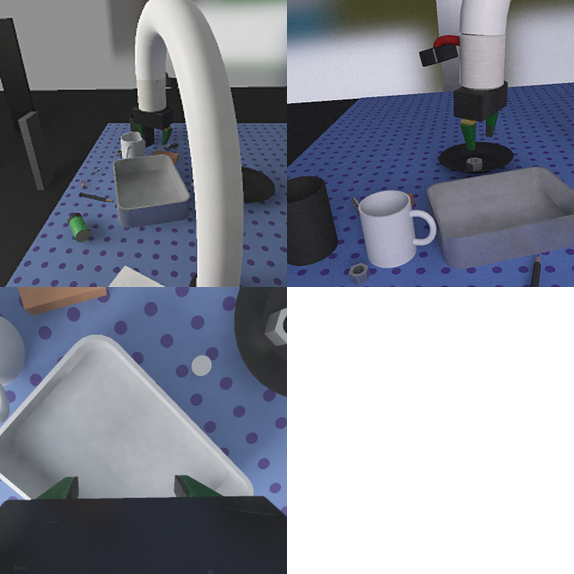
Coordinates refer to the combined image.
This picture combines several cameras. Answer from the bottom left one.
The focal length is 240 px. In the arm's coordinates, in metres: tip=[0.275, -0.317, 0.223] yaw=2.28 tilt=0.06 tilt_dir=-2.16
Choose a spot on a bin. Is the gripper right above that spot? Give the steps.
Bin: at (106, 433)
Going straight down, the gripper lands at: (121, 430)
Offset right in the image ≈ -0.017 m
Offset up in the image ≈ -0.003 m
Image right, in the arm's axes = (cos(yaw), sin(yaw)) = (cos(2.28), sin(2.28)) = (-0.651, 0.759)
Image up, in the arm's axes = (-sin(yaw), cos(yaw)) = (-0.759, -0.651)
Move = offset right × image right + offset up × image up = -0.017 × (-0.651, 0.759) + (-0.003) × (-0.759, -0.651) = (0.013, -0.011) m
Target = tip + move = (0.275, -0.317) + (0.013, -0.011) = (0.288, -0.328) m
Length of the move = √(0.013² + (-0.011)²) = 0.017 m
Lined up (within 0.02 m)? 0.017 < 0.02, so yes
